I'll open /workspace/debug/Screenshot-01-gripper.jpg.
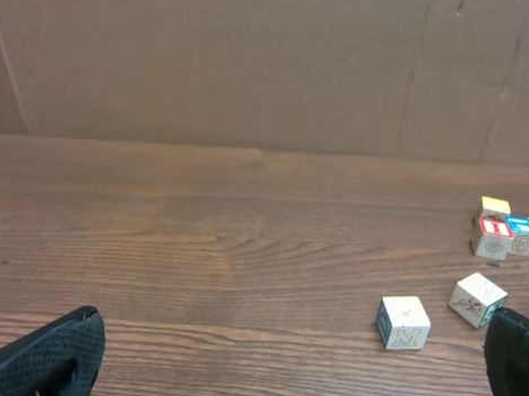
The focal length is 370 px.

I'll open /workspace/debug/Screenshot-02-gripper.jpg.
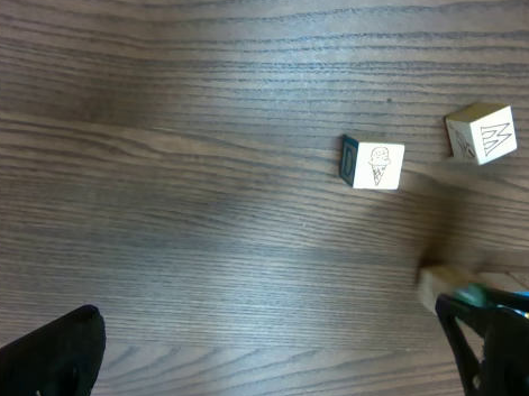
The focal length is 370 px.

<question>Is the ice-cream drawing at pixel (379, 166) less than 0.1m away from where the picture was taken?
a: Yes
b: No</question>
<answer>b</answer>
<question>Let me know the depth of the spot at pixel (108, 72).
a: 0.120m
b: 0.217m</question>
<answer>b</answer>
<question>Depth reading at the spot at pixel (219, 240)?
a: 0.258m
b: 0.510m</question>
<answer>a</answer>
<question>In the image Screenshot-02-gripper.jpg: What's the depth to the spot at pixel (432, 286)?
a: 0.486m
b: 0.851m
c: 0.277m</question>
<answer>c</answer>
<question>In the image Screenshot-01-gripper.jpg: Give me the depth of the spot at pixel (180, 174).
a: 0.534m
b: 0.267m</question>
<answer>a</answer>
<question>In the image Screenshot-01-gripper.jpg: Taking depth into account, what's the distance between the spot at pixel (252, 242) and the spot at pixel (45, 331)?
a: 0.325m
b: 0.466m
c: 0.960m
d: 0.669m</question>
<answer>a</answer>
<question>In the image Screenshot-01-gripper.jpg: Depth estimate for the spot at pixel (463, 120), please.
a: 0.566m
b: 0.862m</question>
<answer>a</answer>
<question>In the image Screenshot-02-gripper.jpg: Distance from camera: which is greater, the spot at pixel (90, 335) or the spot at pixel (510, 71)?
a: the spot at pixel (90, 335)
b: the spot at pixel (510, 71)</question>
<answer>b</answer>
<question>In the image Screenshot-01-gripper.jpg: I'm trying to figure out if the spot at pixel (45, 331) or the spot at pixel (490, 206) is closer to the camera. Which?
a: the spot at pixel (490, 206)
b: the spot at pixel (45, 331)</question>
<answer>b</answer>
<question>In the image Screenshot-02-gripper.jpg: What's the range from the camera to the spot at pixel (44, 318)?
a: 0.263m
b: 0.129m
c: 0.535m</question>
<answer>a</answer>
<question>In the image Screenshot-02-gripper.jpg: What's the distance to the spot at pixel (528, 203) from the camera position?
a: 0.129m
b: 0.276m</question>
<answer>b</answer>
